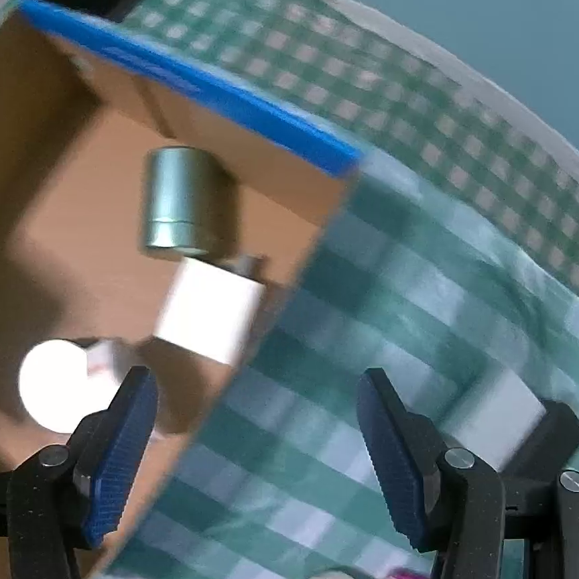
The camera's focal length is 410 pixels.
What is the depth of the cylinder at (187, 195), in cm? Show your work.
Actual size ≈ 6.4 cm
Edges: (181, 255), (192, 147)
Size in pixels = √((192 - 181)² + (255 - 147)²) = 109 px
Distance from the camera = focal length · actual size / size in pixels = 410 · 6.4 / 109 = 24.1 cm
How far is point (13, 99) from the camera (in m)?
0.228
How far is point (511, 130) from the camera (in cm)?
61.1
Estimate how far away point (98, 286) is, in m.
0.265
